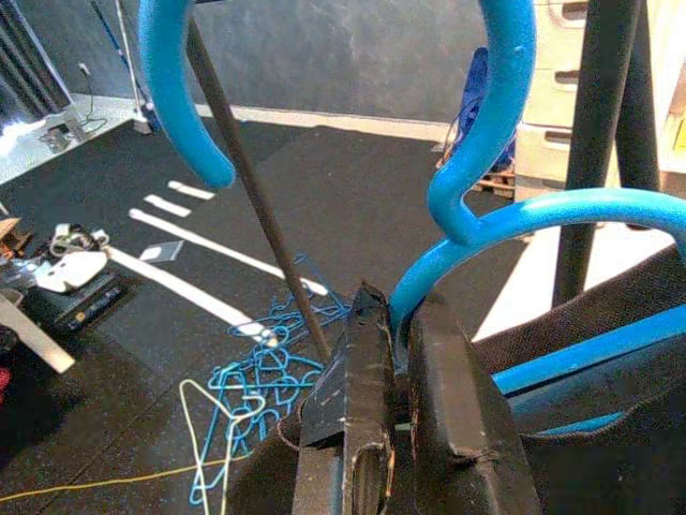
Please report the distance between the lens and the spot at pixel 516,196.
Approximately 118.4 cm.
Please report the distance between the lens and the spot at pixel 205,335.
Approximately 107.7 cm.
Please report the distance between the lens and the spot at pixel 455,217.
Approximately 7.7 cm.
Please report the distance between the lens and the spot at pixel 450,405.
Approximately 6.3 cm.
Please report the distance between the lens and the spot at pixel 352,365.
Approximately 7.1 cm.
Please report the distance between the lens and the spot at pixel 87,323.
Approximately 118.5 cm.
